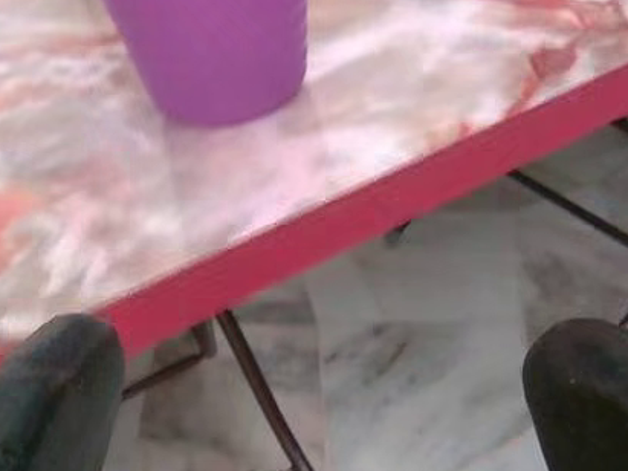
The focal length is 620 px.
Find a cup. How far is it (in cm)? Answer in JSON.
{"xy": [200, 31], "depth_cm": 17.7}
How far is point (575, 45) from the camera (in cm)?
20.7
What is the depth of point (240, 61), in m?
0.19
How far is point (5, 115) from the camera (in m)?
0.24
